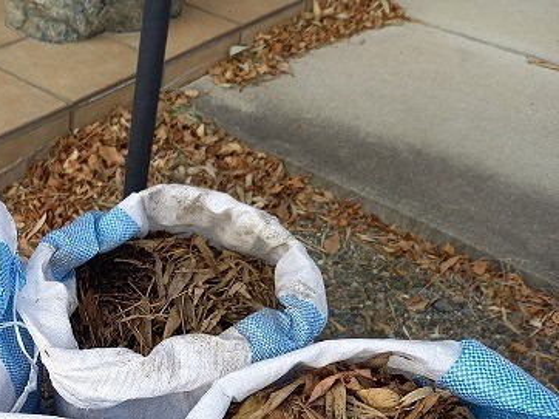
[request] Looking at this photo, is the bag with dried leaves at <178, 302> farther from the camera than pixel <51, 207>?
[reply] no
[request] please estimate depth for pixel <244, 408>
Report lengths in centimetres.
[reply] ~128.6 centimetres
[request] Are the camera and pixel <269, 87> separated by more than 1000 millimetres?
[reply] yes
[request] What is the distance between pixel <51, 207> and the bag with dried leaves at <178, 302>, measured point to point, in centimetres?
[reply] ~50.5 centimetres
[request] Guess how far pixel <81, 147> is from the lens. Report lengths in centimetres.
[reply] ~196.4 centimetres
